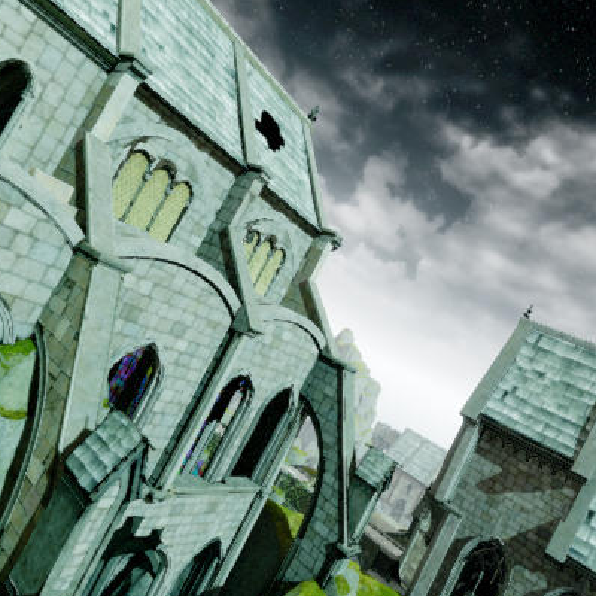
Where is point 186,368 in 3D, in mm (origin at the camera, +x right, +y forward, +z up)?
(-3559, 15657, -2271)

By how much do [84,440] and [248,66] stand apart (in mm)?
18830

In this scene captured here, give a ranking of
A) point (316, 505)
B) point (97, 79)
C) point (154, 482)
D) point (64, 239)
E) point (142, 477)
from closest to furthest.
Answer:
point (142, 477) < point (64, 239) < point (97, 79) < point (154, 482) < point (316, 505)

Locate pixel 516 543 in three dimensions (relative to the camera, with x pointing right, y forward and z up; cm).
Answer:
(903, 1928, -1009)

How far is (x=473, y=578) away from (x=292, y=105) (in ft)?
93.5

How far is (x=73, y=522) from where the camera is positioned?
28.0 feet

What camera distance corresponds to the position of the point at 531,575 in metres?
18.7

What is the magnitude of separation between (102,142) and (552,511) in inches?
834

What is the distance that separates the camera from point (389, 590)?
68.4 feet

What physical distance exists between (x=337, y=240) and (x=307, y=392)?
7316 millimetres

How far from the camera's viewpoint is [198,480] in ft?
59.5

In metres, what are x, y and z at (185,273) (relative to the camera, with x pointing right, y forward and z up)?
(-3.30, 14.31, 0.74)

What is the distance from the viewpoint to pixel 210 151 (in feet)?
57.3

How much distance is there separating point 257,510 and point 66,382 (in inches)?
506

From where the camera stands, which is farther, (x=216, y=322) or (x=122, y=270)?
(x=216, y=322)

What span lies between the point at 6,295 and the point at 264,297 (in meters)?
10.7

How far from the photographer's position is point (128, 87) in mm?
13761

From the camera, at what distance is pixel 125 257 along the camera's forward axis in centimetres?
1266

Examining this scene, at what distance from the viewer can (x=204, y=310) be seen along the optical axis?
50.3ft

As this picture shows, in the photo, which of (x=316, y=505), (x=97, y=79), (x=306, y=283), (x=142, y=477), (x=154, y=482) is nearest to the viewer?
(x=142, y=477)

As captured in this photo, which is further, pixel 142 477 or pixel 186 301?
pixel 186 301

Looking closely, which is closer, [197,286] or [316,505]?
[197,286]

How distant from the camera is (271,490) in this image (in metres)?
20.7
